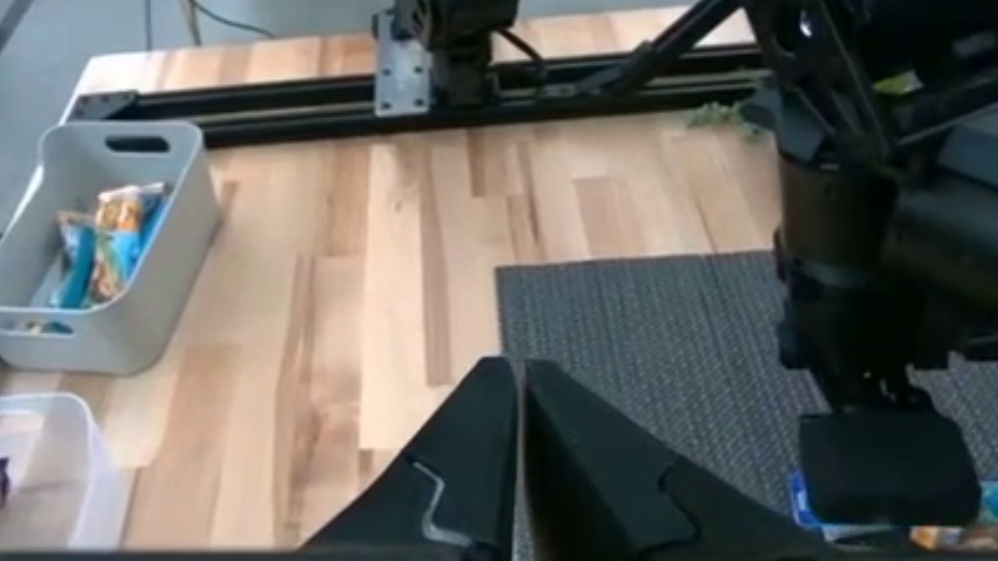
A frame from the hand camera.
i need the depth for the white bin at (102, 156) 63.7 cm
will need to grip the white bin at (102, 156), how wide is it 22.1 cm
